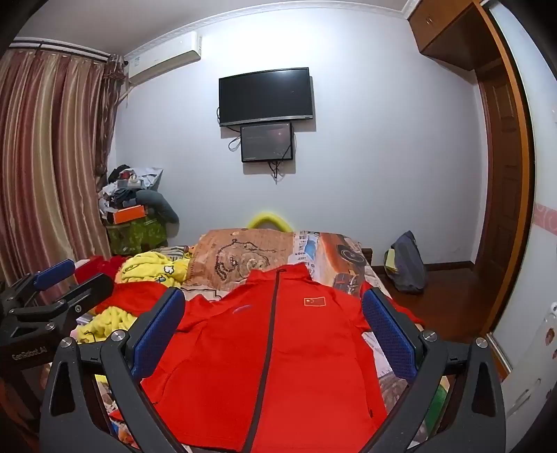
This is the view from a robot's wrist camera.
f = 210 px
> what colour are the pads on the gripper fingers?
blue
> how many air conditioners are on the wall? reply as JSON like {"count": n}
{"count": 1}
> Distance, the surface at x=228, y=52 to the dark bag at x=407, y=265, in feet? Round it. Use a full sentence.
The surface at x=228, y=52 and the dark bag at x=407, y=265 sit about 7 feet from each other.
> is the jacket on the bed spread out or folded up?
spread out
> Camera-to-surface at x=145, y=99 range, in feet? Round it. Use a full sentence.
Seen from the camera, the surface at x=145, y=99 lies at a depth of 5 feet.
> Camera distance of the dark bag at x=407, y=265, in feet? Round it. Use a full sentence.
The depth of the dark bag at x=407, y=265 is 4 feet.
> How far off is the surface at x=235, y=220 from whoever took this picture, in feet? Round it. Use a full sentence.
Seen from the camera, the surface at x=235, y=220 lies at a depth of 6 feet.
